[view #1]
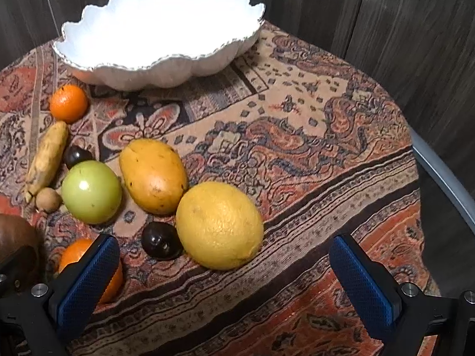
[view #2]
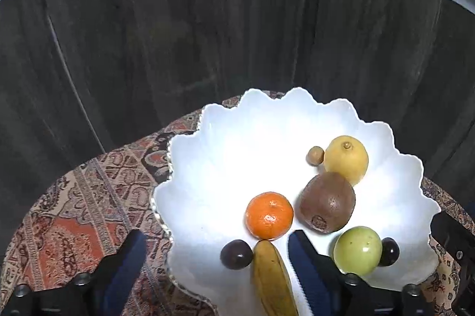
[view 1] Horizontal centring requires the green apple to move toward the right.
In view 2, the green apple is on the right.
